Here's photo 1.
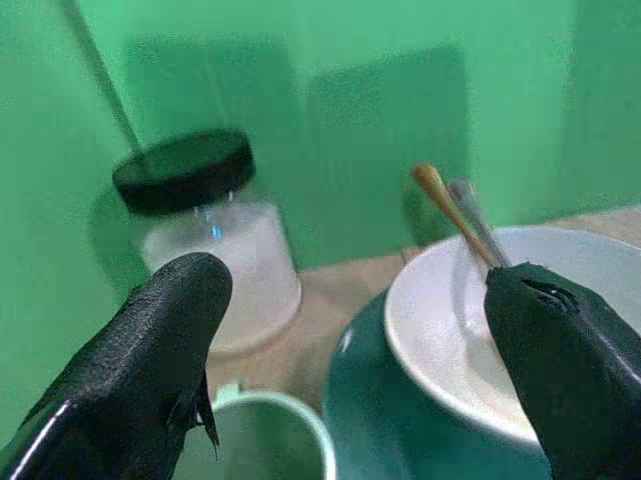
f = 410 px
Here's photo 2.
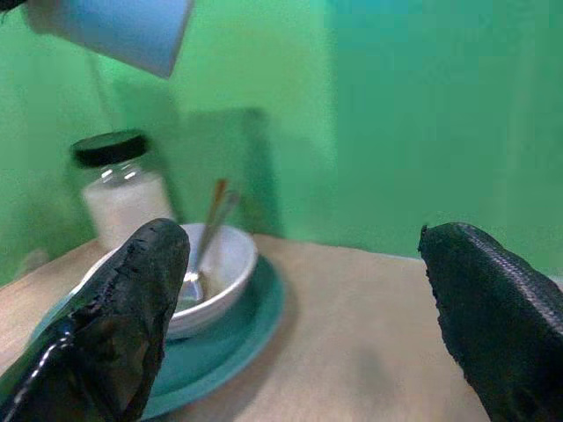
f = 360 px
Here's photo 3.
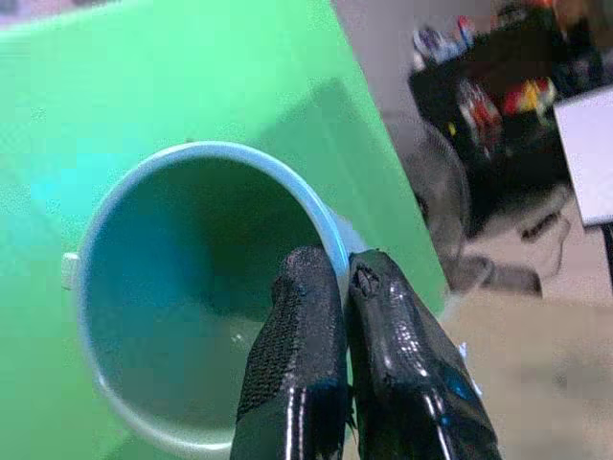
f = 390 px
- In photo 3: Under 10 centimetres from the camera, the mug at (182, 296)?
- no
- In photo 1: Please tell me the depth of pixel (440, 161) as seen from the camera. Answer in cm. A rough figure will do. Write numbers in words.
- thirty-six centimetres
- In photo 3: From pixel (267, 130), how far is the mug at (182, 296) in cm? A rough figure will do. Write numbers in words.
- twenty-nine centimetres
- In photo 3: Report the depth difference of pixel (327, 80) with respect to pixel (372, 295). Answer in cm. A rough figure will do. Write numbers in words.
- thirty-eight centimetres
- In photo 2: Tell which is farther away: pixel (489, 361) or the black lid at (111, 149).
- the black lid at (111, 149)
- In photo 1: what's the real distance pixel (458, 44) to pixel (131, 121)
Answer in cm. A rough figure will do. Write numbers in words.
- twenty-seven centimetres
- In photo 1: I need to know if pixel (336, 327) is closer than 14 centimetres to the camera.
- no
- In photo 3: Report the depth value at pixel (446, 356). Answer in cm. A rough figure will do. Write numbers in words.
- six centimetres
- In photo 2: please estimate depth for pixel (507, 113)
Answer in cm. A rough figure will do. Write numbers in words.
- thirty-one centimetres
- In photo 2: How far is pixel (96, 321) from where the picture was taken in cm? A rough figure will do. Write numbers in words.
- six centimetres
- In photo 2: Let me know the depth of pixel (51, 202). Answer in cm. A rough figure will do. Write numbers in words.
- fifty centimetres
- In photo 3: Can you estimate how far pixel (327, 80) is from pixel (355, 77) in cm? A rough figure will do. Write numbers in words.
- five centimetres
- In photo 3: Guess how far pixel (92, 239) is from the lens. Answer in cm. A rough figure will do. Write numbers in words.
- ten centimetres
